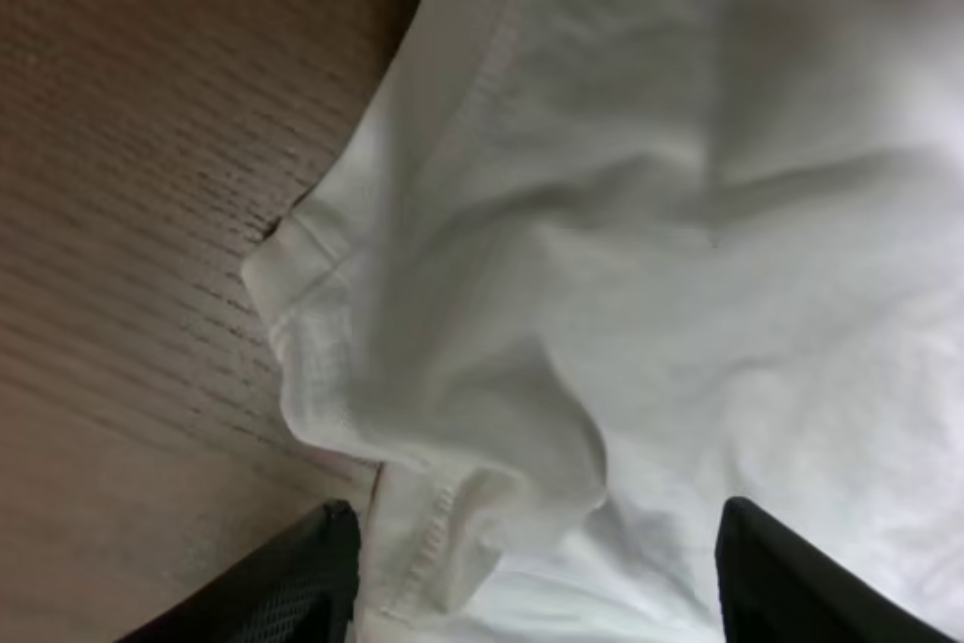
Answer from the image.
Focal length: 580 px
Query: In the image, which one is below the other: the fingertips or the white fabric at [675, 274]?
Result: the fingertips
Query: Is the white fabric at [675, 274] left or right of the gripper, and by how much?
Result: 1.5 inches right
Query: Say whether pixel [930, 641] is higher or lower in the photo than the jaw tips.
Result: lower
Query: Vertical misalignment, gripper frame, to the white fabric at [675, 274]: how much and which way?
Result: 0.7 inches up
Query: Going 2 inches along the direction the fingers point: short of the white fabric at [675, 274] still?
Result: yes
